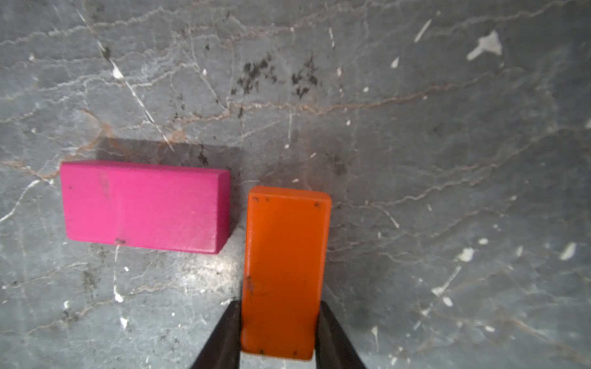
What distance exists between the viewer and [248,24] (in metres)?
0.081

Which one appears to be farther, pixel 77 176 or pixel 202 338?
pixel 202 338

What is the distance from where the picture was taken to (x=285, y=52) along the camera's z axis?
8.2 cm

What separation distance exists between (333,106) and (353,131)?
0.039ft

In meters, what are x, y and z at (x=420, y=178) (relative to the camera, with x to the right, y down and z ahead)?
(0.048, -0.002, 0.088)

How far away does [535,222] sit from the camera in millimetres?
90

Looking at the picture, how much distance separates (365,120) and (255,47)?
0.161ft

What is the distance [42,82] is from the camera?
0.275 ft

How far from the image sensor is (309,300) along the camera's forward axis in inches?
3.05

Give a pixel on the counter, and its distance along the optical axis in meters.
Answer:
(453, 161), 0.087 meters

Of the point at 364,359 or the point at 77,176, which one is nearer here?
the point at 77,176

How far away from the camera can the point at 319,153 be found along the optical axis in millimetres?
87

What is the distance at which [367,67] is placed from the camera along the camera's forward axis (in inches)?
3.26

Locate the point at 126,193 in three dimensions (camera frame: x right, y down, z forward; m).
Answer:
(-0.061, 0.003, 0.075)

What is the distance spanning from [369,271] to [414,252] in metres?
0.020

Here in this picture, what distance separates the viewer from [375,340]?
0.323 feet

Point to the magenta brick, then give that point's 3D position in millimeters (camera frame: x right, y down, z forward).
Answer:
(142, 206), at (-56, 7, 75)

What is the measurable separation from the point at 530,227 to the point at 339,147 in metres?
0.079

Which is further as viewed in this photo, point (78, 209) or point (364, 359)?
point (364, 359)
